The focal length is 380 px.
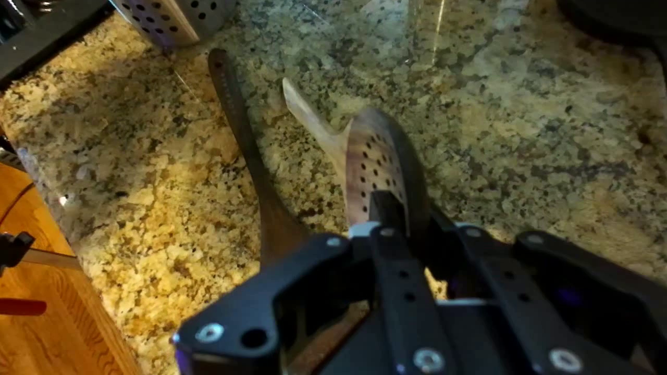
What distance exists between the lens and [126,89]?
1.299 feet

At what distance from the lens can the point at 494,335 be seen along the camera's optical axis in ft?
0.280

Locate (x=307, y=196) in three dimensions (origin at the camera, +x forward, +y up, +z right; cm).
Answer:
(32.8, -0.7, -2.5)

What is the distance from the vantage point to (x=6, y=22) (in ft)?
1.392

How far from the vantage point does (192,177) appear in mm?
350

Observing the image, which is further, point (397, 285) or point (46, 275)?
point (46, 275)

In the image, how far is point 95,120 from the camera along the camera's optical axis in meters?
0.389

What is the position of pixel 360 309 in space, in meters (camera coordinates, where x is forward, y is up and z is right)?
(0.280, -0.089, 0.018)

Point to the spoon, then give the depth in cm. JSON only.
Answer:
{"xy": [373, 172], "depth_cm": 18.1}

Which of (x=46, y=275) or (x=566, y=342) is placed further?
(x=46, y=275)

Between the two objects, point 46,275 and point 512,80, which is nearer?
point 512,80

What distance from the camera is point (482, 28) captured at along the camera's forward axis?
0.362m

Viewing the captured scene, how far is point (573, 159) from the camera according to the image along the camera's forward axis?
1.009 feet

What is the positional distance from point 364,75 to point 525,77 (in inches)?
5.63

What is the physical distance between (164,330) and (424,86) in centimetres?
30.5

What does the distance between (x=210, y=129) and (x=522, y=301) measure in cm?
33.2

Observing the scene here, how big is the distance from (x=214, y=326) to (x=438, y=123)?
0.951ft

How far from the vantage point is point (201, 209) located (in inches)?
13.31
